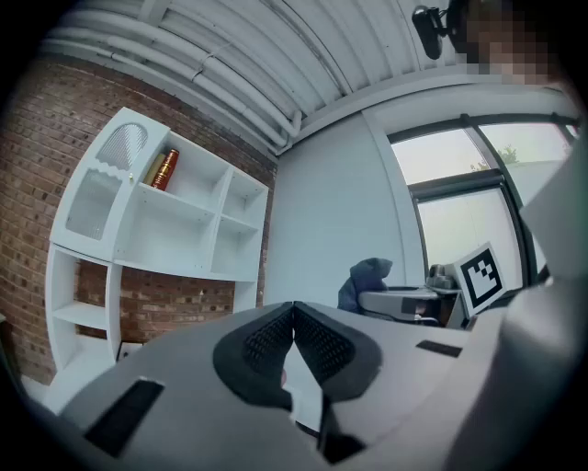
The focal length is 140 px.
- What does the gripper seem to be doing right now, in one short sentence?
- The gripper seems to be held with its fingers together and empty, facing a white cabinet and wall, so no clear task is visible yet.
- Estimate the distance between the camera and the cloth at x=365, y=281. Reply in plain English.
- The camera is separated from the cloth at x=365, y=281 by 17.7 centimeters.
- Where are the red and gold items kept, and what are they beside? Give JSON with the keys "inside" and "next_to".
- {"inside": "the upper compartment of the white shelving unit", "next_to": "the white cabinet door with a patterned panel"}
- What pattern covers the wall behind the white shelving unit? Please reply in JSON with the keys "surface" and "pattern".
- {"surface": "wall behind the white shelving unit", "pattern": "reddish-brown bricks with visible mortar lines"}
